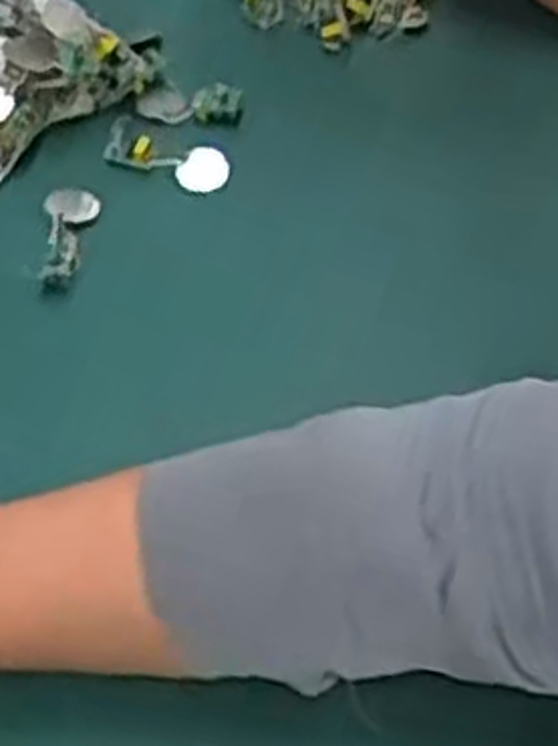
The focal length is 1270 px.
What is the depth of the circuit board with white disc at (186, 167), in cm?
62.3
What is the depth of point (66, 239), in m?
0.591
